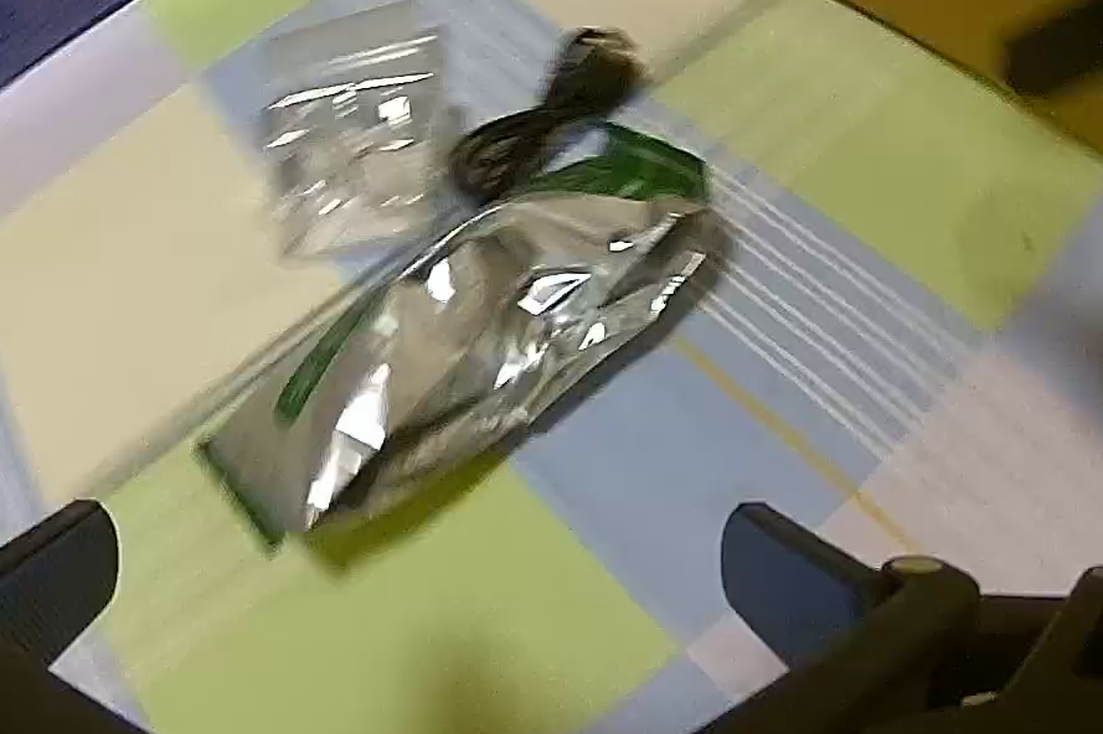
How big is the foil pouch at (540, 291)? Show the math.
Real span: about 18.3 cm
Endpoints: (239, 502), (705, 177)
Span in the image = sqrt((705 - 239)^2 + (502 - 177)^2) = 568 px
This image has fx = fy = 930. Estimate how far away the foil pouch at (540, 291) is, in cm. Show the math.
Distance = focal length * real span / span in the image = 930 * 18.3 / 568 = 30.0 cm
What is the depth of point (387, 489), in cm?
27.2
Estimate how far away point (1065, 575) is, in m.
0.216
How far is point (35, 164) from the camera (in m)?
0.440
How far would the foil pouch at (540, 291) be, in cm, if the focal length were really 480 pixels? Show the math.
Distance = focal length * real span / span in the image = 480 * 18.3 / 568 = 15.5 cm
